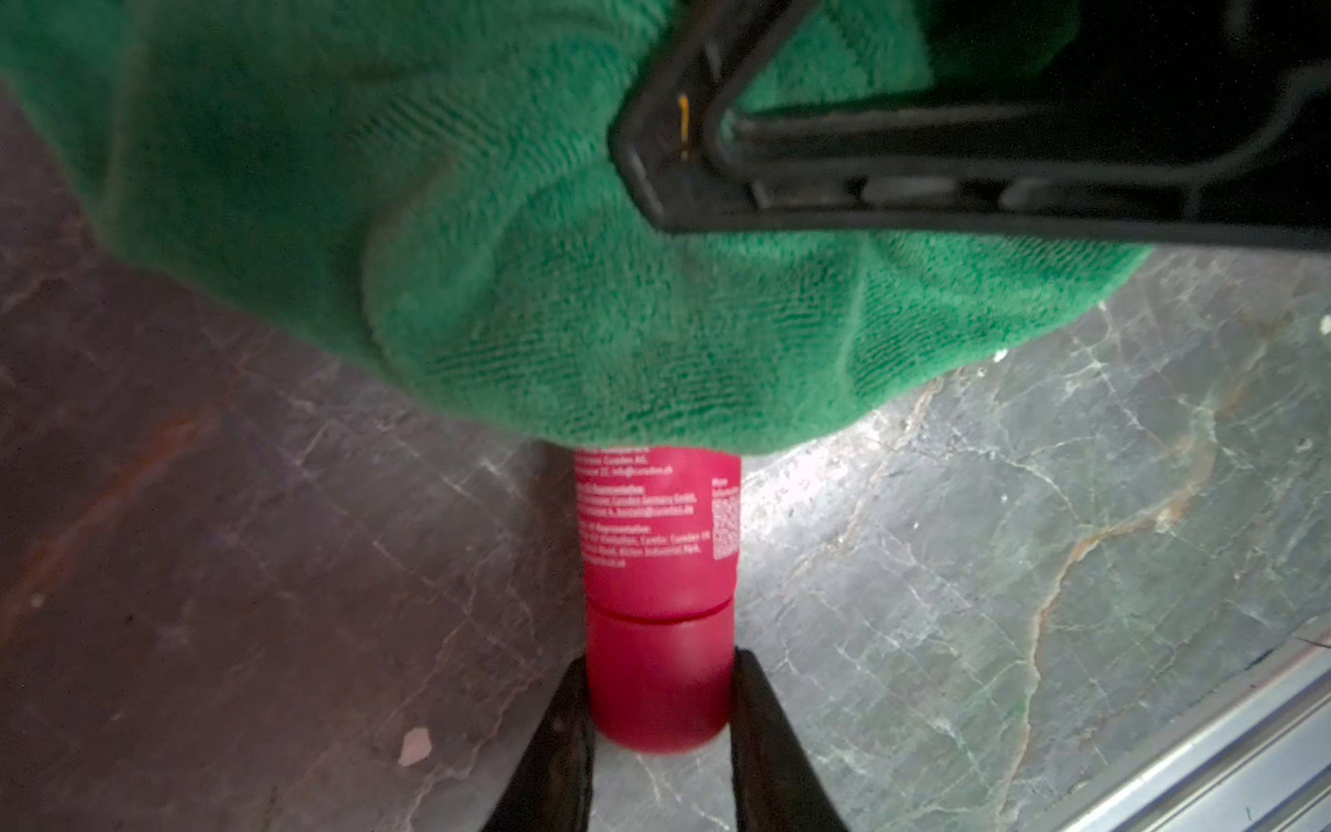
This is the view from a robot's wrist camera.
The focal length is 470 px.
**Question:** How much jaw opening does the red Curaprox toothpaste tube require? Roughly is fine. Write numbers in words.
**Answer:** Twenty-five millimetres.

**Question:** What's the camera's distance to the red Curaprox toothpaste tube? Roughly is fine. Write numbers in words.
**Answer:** Seventy-six millimetres.

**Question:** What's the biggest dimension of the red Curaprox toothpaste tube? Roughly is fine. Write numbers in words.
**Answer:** Forty-eight millimetres.

